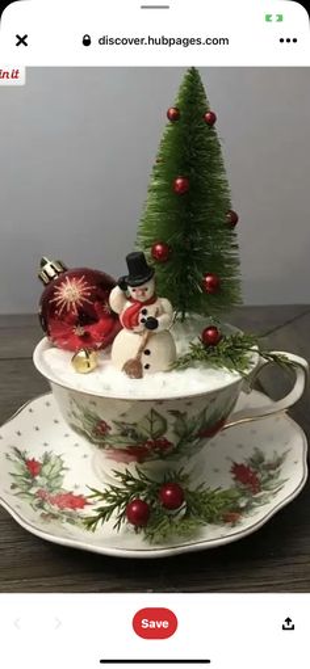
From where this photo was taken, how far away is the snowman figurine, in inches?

18.1

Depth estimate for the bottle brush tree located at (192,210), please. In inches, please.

19.1

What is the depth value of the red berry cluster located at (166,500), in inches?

17.7

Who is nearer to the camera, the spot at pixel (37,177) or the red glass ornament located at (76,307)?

red glass ornament located at (76,307)

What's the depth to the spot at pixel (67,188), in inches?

25.3

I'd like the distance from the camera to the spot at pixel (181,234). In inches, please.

19.1

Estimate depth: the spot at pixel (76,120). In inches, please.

24.7

